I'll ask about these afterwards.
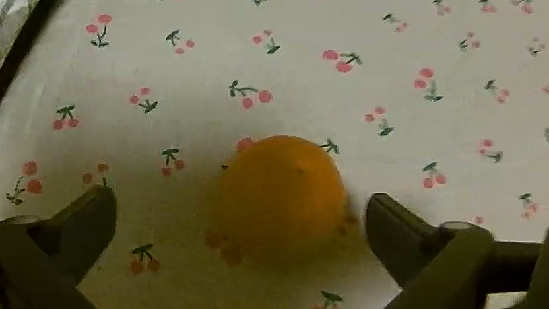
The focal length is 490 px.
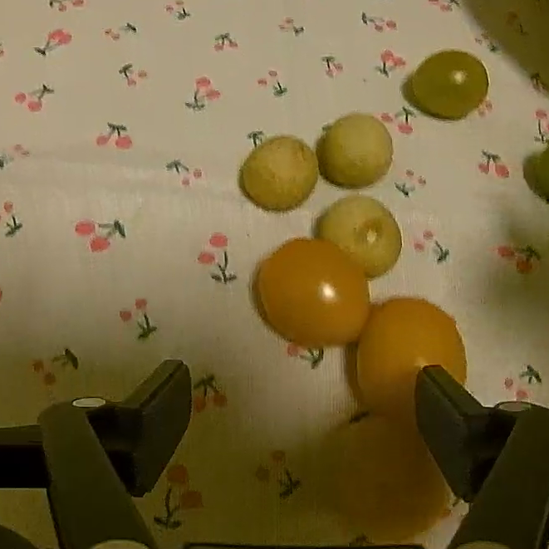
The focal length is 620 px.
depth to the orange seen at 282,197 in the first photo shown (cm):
14.4
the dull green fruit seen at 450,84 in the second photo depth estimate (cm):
24.0
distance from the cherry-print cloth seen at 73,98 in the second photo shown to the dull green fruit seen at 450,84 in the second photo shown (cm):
15.2
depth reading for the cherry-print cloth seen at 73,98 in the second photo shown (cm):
23.1
